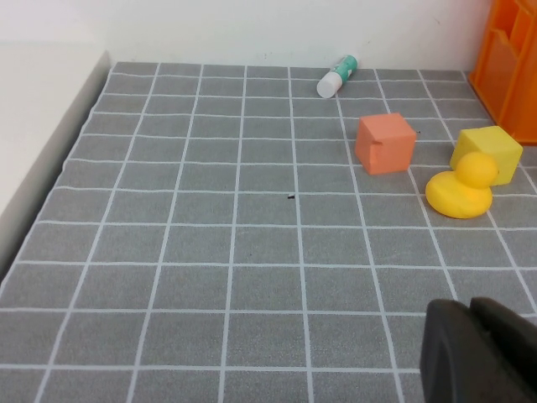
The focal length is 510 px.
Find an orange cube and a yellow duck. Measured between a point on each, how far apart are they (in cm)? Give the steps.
Orange cube: pixel (384, 138), depth: about 40.7 cm
Yellow duck: pixel (459, 193), depth: about 38.2 cm
Gap across the image: about 6.7 cm
Depth gap = 40.7 - 38.2 = 2.5 cm
Distance = sqrt(gap across the image^2 + depth gap^2) = sqrt(6.7^2 + 2.5^2) = 7.2 cm
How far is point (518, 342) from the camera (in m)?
0.090
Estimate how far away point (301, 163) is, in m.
0.441
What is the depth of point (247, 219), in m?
0.384
